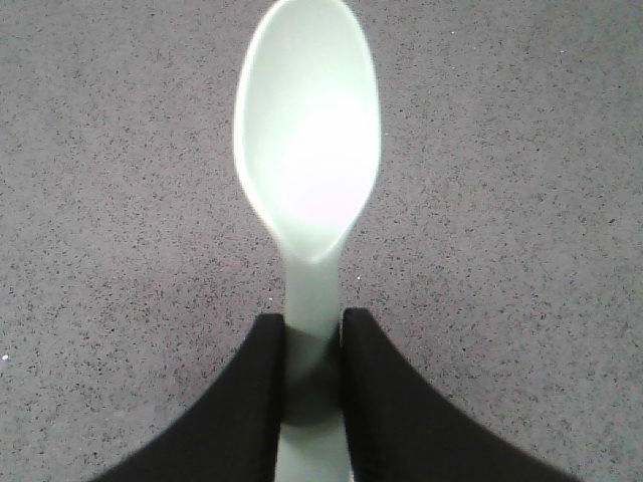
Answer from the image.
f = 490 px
| closest to lens, point (539, 155) or the pale mint-green spoon near (306, 151) | The pale mint-green spoon near (306, 151) |
| distance camera to point (521, 127) | 0.480 metres |
| point (611, 242) distance from lens | 0.436 metres |
| nearer to lens (point (86, 285) / point (336, 390)) | Point (336, 390) |
| Euclidean point (118, 422)–point (86, 285) | 0.110 metres |
